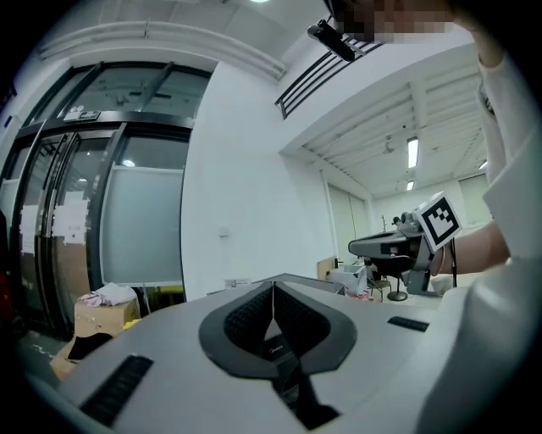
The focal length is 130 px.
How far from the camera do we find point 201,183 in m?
1.101

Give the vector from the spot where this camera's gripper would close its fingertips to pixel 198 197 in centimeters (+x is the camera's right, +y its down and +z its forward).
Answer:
(-66.3, -24.6, 96.1)

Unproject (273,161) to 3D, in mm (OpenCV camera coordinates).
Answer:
(40, -807, 1696)

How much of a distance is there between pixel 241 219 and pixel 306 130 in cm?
135.2

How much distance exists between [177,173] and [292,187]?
5.069ft

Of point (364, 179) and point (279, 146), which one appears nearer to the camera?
point (279, 146)

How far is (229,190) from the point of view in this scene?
1259 millimetres

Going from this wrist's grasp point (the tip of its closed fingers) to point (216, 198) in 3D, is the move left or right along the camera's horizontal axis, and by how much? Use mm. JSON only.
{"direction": "left", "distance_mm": 527}

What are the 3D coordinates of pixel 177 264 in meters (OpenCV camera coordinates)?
(-0.990, 0.491, 1.144)

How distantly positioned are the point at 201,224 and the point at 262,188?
0.806 metres

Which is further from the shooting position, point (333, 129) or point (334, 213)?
point (334, 213)

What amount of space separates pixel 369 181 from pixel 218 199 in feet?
14.930

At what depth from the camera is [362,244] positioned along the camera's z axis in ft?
0.657

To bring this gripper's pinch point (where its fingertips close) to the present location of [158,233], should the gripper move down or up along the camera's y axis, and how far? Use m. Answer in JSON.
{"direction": "down", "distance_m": 0.100}

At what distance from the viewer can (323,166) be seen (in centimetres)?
247.2

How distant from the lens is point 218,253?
109.8 cm

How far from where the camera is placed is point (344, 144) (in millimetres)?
1923

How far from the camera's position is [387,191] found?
407.0 centimetres

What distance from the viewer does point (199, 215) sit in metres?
1.054

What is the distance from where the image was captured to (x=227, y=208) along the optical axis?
1216 millimetres

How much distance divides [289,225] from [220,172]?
41.00 inches

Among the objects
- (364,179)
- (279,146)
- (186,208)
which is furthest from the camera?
(364,179)

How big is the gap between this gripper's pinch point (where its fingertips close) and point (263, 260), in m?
1.305

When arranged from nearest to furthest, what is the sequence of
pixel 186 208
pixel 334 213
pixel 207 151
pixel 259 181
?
pixel 186 208
pixel 207 151
pixel 259 181
pixel 334 213

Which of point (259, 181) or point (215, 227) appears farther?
point (259, 181)

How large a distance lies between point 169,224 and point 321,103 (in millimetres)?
2210

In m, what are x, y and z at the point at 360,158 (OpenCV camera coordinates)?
(1.987, -1.326, 2.320)
